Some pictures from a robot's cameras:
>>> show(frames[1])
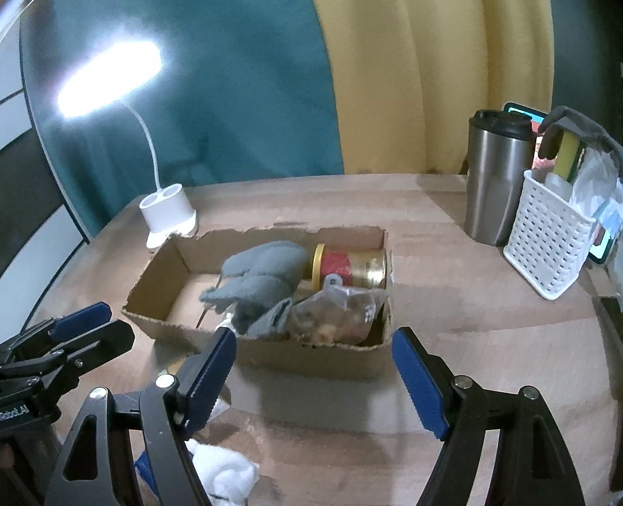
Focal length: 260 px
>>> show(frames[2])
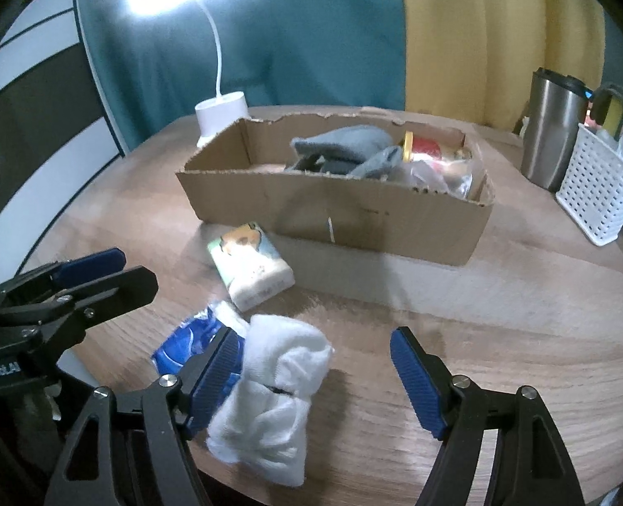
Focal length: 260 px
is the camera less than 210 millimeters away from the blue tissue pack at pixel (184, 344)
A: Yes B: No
A

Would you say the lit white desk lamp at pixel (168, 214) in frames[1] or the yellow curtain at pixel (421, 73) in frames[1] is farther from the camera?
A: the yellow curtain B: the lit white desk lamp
B

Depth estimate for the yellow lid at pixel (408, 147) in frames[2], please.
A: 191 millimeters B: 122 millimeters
A

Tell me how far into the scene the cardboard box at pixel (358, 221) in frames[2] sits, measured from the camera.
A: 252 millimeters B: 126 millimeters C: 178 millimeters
C

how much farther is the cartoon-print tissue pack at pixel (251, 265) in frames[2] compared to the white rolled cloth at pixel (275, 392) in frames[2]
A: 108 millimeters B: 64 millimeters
B

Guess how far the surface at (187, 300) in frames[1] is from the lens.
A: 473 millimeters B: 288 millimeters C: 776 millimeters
B

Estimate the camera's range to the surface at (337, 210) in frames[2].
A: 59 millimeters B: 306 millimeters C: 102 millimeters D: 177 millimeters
D

